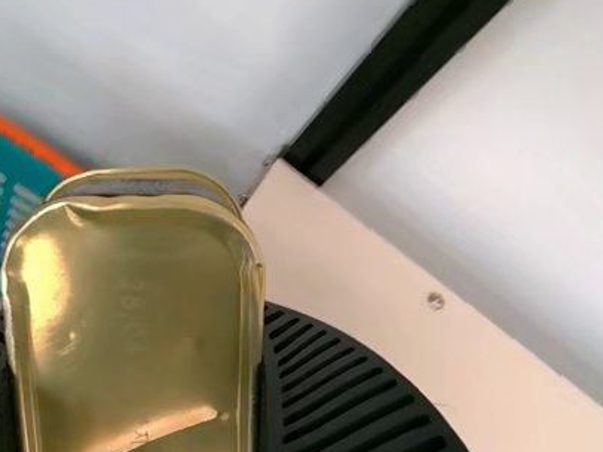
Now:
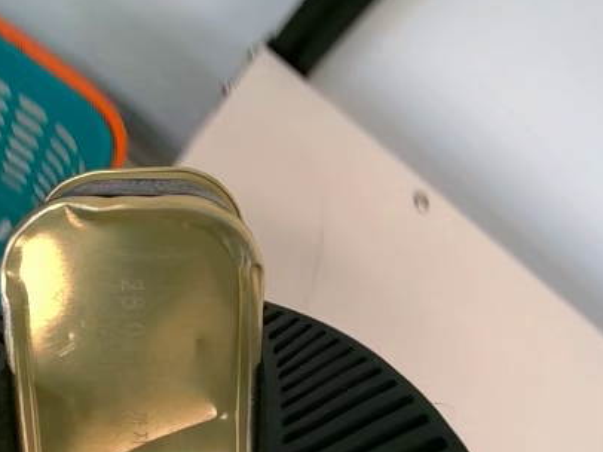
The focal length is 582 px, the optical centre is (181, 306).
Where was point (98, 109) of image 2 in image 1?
hidden
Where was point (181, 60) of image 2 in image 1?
[201, 163]
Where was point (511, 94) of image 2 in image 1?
[518, 199]
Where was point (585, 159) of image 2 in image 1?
[596, 259]
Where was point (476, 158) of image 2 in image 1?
[487, 255]
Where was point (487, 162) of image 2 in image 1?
[499, 259]
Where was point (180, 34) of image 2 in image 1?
[199, 141]
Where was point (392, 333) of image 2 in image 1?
hidden
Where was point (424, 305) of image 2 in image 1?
[442, 405]
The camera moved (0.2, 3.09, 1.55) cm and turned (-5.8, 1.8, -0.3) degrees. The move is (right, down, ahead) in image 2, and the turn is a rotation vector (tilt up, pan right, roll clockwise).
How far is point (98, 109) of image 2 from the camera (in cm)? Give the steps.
In image 1: hidden, so can't triangulate
Depth ≈ 40.5 cm
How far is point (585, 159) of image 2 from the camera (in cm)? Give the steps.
In image 1: (596, 259)
Lens distortion: too large to triangulate
Depth ≈ 43.6 cm
